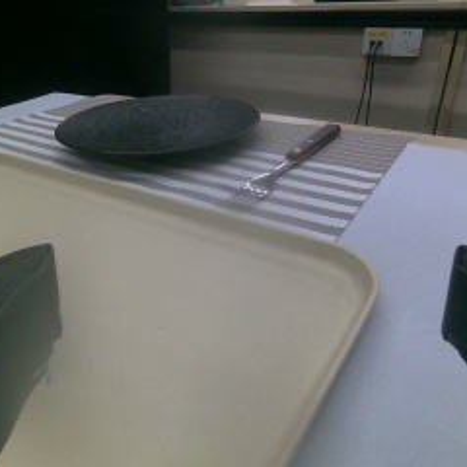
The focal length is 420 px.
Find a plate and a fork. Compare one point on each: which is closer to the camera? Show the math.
Plate: pixel (162, 125), depth ≈ 46.6 cm
Fork: pixel (259, 185), depth ≈ 33.5 cm
Depths: 33.5 < 46.6
Closer to the camera: fork
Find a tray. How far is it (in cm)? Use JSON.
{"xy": [216, 304], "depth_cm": 21.1}
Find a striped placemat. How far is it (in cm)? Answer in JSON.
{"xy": [314, 203], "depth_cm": 30.7}
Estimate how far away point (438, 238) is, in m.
0.258
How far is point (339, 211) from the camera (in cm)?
29.3
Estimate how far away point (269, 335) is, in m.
0.191
